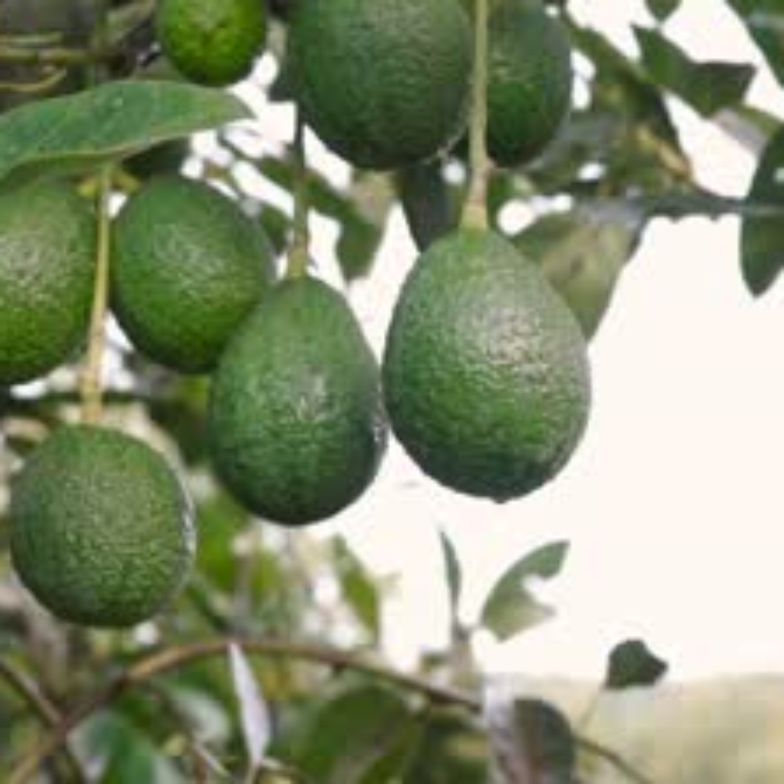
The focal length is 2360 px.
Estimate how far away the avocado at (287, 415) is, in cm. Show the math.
Edges: (297, 276), (297, 526)
Physical span: about 12.6 cm
Span in the image = 526 - 276 = 250 px
Depth = focal length * physical span / span in the image = 2360 * 12.6 / 250 = 118.9 cm
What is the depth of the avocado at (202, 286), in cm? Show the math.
Edges: (192, 178), (192, 374)
Physical span: about 10.2 cm
Span in the image = 374 - 178 = 196 px
Depth = focal length * physical span / span in the image = 2360 * 10.2 / 196 = 122.8 cm
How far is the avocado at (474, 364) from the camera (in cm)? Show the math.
Edges: (486, 228), (486, 500)
Physical span: about 13.0 cm
Span in the image = 500 - 228 = 272 px
Depth = focal length * physical span / span in the image = 2360 * 13.0 / 272 = 112.8 cm
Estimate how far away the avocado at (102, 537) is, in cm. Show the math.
Edges: (102, 425), (102, 627)
Physical span: about 10.2 cm
Span in the image = 627 - 425 = 202 px
Depth = focal length * physical span / span in the image = 2360 * 10.2 / 202 = 119.2 cm
